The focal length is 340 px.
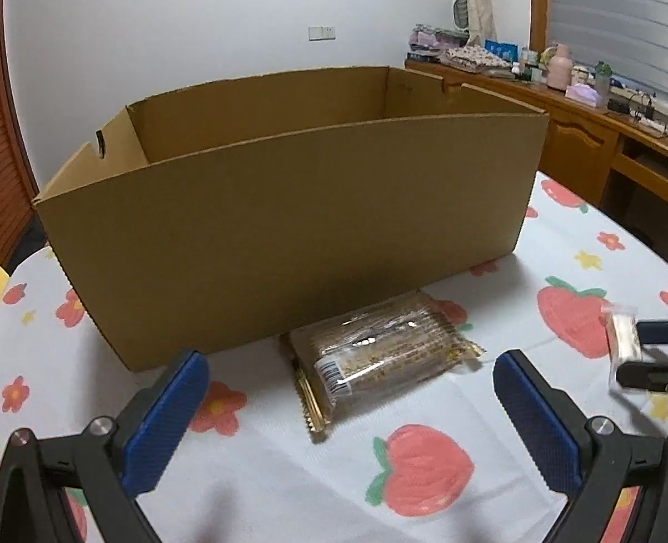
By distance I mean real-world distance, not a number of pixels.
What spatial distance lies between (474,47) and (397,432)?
7.044 ft

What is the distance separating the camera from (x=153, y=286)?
15.1cm

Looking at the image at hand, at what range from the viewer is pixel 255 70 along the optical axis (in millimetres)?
1694

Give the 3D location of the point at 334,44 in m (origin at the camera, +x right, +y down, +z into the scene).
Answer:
(-0.016, -1.369, 1.745)

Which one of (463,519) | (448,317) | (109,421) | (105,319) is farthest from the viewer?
(448,317)

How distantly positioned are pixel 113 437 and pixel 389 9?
2380 mm

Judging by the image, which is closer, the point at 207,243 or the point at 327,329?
the point at 207,243

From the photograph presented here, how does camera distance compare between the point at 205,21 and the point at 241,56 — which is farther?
the point at 241,56

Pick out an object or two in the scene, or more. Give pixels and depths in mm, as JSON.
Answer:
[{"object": "cardboard box", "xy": [300, 197], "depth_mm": 152}, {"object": "bedspread", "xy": [439, 525], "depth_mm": 115}, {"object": "brown snack pack", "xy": [384, 358], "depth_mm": 169}]

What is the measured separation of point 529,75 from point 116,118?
6.099 feet

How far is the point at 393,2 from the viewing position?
1.66 meters

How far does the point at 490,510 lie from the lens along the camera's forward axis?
0.382ft

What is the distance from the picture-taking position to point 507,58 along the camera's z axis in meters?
1.46

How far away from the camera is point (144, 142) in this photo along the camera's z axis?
0.30 m

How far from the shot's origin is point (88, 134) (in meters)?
1.50

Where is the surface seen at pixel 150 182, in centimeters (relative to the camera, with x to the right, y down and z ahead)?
(-7.4, -3.5, 12.0)

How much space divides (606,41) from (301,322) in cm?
194.3

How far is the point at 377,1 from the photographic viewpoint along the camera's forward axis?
162.5 centimetres
